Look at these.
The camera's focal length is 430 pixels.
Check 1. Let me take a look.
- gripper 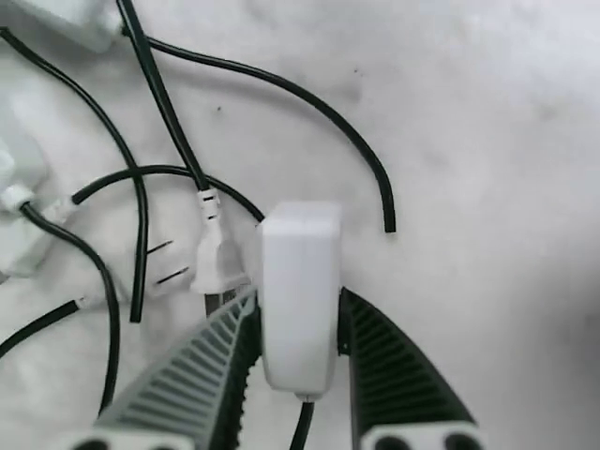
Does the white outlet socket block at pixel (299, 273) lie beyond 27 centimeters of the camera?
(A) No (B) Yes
A

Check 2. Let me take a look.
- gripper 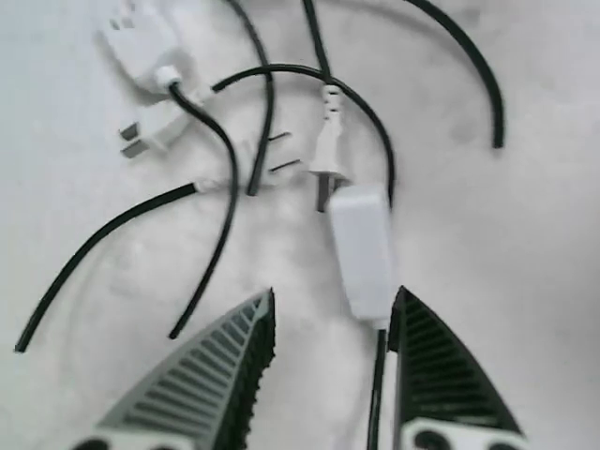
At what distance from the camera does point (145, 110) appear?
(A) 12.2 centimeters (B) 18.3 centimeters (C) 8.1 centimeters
B

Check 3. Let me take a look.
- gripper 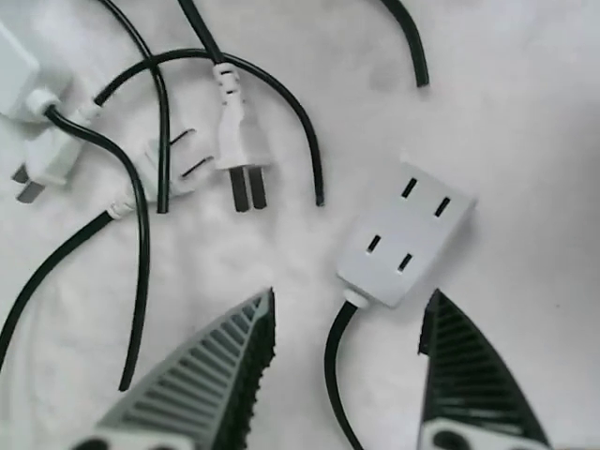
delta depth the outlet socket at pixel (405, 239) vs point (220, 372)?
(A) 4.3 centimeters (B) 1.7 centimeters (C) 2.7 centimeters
A

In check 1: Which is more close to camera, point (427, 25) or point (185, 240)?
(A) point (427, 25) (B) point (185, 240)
A

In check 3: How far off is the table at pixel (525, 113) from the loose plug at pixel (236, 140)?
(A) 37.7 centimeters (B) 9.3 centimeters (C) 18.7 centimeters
B

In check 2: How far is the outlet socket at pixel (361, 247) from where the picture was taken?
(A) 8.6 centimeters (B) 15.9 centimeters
B

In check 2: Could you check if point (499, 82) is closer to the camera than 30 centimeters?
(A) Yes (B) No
A

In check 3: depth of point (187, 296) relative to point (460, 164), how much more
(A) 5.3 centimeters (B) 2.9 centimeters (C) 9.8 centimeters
B

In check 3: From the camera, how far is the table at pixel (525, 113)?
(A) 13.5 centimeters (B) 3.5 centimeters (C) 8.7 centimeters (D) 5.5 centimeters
A

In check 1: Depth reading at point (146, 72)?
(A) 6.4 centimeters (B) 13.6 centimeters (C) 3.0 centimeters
B

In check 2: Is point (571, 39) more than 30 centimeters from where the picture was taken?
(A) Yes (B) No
B

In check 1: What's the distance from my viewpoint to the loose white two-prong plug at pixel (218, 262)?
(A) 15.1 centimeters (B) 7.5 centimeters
A

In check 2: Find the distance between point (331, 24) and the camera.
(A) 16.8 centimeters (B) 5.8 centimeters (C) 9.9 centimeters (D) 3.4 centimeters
A

